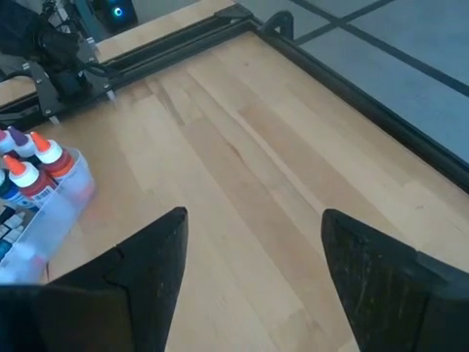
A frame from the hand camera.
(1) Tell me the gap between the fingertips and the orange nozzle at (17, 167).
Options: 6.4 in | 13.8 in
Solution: 13.8 in
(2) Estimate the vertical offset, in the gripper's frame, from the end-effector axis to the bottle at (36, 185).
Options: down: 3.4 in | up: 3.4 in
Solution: down: 3.4 in
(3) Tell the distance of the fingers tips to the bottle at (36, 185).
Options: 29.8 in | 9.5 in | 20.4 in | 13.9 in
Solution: 13.9 in
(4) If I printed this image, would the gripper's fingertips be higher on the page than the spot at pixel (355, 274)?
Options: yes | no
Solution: yes
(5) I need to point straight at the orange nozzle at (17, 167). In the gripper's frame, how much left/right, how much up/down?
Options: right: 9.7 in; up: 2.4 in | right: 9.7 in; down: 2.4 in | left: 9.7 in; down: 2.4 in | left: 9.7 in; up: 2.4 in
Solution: left: 9.7 in; down: 2.4 in
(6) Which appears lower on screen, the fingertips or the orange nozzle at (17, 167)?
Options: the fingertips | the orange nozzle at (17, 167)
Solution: the fingertips
